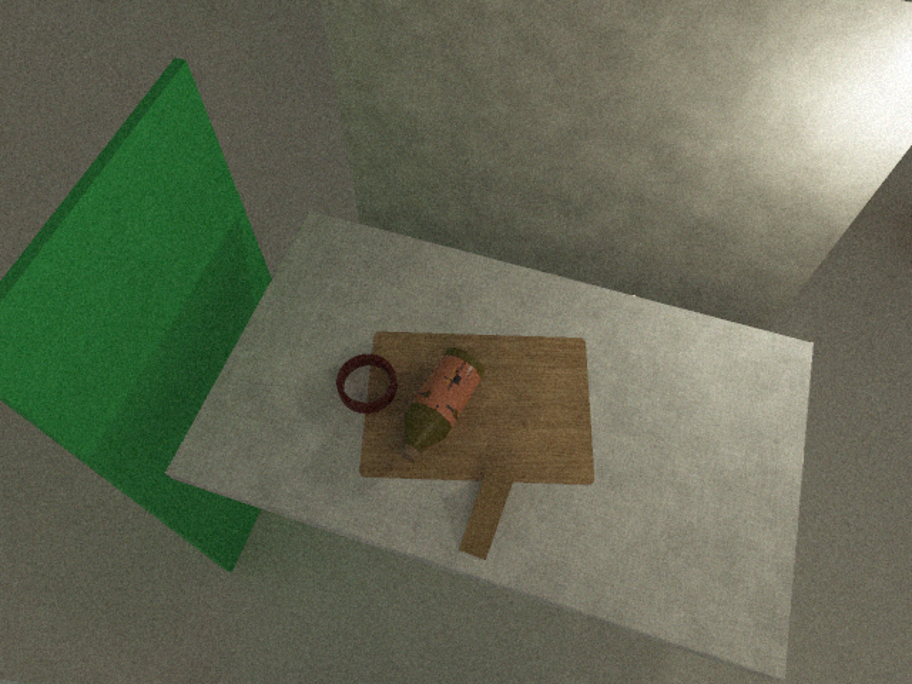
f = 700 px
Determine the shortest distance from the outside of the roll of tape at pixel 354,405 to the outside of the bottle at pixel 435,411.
0.040 metres
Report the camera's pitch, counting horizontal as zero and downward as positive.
60°
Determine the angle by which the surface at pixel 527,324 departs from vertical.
90°
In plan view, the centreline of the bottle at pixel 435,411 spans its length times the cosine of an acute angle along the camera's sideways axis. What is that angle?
61°
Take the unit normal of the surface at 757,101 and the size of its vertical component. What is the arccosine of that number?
90°
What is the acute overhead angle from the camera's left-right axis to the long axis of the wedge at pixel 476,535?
69°
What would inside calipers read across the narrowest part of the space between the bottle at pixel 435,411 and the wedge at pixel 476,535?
0.075 metres
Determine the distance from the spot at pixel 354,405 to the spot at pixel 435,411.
0.136 metres
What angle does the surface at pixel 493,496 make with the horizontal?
16°
